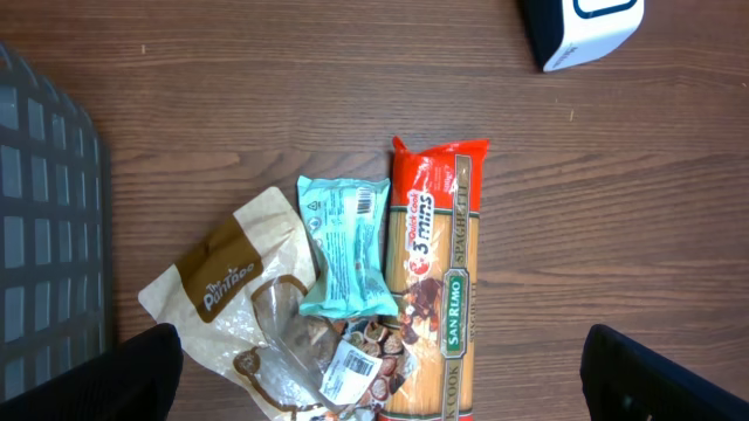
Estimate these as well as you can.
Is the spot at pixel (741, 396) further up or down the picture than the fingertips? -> Down.
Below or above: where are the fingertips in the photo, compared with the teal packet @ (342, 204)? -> Below.
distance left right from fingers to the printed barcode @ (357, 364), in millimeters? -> Left by 15 millimetres.
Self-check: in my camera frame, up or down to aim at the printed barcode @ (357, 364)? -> Down.
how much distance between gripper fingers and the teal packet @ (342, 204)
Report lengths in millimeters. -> 247 millimetres.
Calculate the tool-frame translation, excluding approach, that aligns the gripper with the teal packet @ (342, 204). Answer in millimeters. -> Left by 30 millimetres / down by 70 millimetres.
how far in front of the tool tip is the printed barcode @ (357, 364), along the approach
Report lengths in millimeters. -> 152 millimetres.
